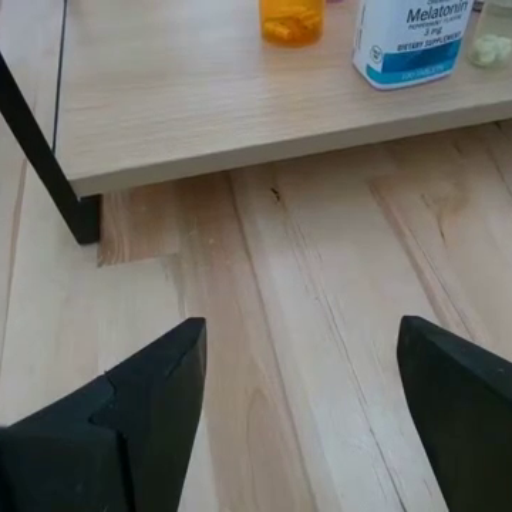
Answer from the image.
The gripper is lined up with the white bottle at pixel (408, 36) once it moves 5.6 cm to the right and 7.7 cm up.
Right now, the yellowish bottle at pixel (299, 22) is 22.3 cm from the gripper tips.
Moving straight along its axis, the tool tip reaches the level of the white bottle at pixel (408, 36) after 14.6 cm.
